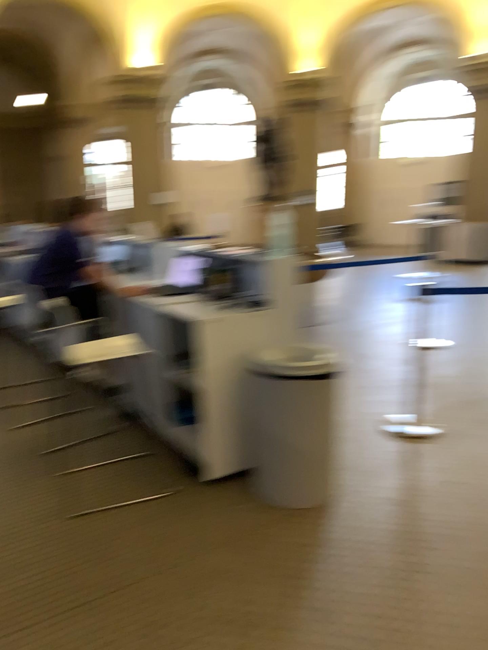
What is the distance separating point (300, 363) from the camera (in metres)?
2.64

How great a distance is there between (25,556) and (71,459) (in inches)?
34.7

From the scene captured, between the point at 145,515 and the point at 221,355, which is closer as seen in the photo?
the point at 145,515

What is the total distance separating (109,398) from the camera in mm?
4055

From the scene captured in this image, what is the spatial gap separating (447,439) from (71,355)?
232cm

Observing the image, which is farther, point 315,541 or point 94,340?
point 94,340

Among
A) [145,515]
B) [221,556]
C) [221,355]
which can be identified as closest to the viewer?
[221,556]

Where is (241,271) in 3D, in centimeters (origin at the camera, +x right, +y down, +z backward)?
(-2, -34, -359)

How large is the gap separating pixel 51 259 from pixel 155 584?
1.95 meters

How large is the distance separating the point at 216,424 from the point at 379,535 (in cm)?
94

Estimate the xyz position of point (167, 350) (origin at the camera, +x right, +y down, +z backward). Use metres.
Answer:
(-0.48, 0.17, -3.35)

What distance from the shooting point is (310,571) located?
220cm

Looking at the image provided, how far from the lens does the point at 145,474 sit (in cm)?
298

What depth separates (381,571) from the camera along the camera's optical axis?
2.20 m

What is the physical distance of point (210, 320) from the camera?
9.22ft

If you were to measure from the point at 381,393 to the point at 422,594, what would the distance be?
2185 millimetres

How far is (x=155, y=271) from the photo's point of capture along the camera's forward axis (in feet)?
14.2

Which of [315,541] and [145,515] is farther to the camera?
[145,515]

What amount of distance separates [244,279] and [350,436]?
1.22 metres

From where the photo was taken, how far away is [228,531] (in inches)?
97.3

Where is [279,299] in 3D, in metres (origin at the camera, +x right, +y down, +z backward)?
(0.19, -0.13, -3.03)

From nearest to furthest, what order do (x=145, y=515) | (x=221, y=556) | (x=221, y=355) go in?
(x=221, y=556), (x=145, y=515), (x=221, y=355)

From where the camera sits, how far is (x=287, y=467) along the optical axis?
2.62 meters
